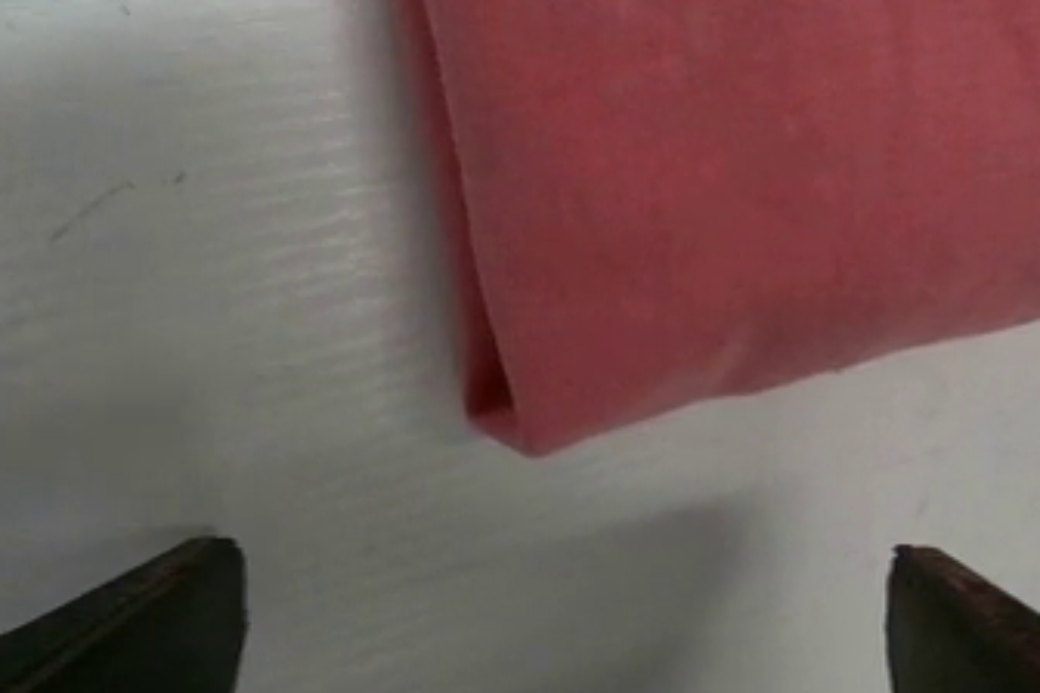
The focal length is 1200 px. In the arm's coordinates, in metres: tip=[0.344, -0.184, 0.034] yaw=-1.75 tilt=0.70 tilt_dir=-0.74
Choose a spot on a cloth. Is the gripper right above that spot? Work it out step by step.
Cloth: pixel (862, 20)
Spot straight below the gripper: (524, 518)
Error right in the image ~ 0.028 m
Error up in the image ~ 0.064 m
Image right, in the arm's axes = (cos(yaw), sin(yaw)) = (cos(-1.75), sin(-1.75)) = (-0.178, -0.984)
Image up, in the arm's axes = (-sin(yaw), cos(yaw)) = (0.984, -0.178)
Move = error right * image right + error up * image up = 0.028 * (-0.178, -0.984) + 0.064 * (0.984, -0.178) = (0.058, -0.039) m
New position = tip + move = (0.344, -0.184) + (0.058, -0.039) = (0.402, -0.223) m
Distance to move = sqrt(0.058**2 + (-0.039)**2) = 0.070 m
Lined up (within 0.02 m)? 0.070 >= 0.02, so no
